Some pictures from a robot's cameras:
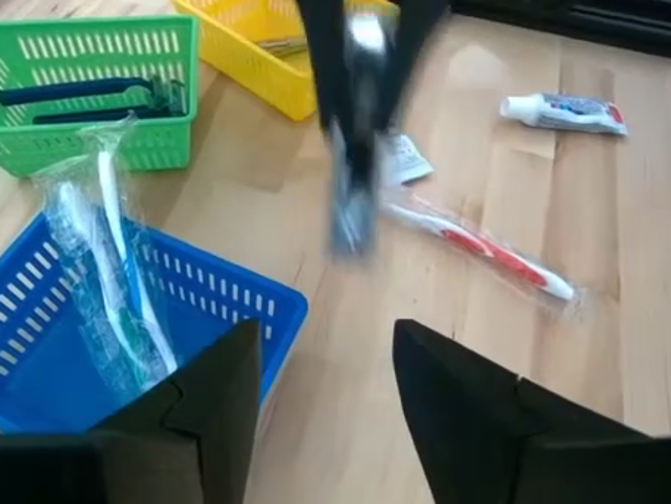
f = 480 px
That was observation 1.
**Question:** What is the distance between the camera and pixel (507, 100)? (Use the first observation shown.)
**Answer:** The depth is 392 millimetres.

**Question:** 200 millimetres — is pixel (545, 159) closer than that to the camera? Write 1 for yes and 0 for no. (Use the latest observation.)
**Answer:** 0

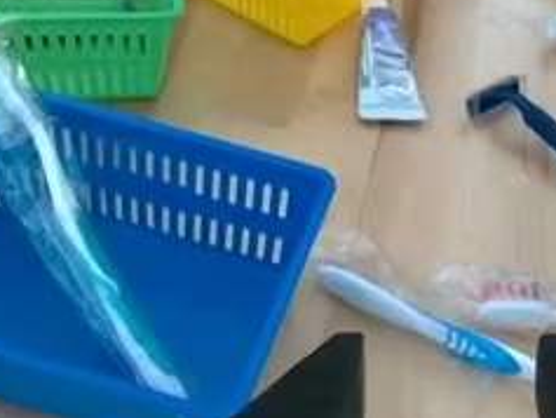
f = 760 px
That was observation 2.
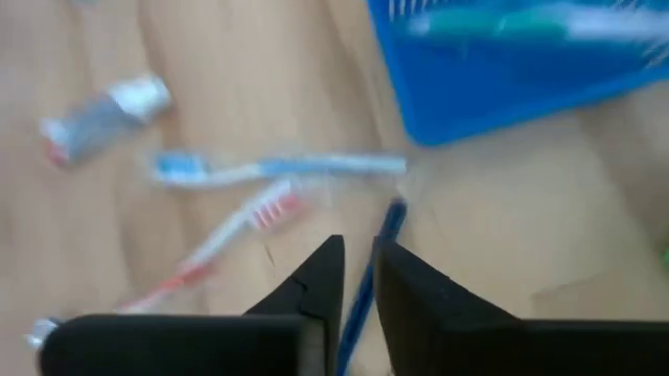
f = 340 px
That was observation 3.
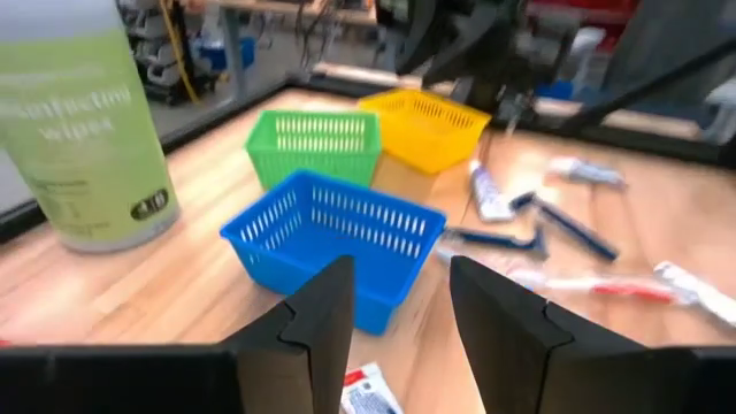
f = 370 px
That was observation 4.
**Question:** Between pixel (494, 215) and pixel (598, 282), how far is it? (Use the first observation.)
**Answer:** I get 78 millimetres.

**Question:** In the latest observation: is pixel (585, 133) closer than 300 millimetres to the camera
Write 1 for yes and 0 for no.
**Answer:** 0

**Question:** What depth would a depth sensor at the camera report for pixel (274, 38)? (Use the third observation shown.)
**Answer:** Pixel (274, 38) sits about 234 millimetres away.

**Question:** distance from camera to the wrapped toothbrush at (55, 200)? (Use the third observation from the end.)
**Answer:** I'd say 290 millimetres.

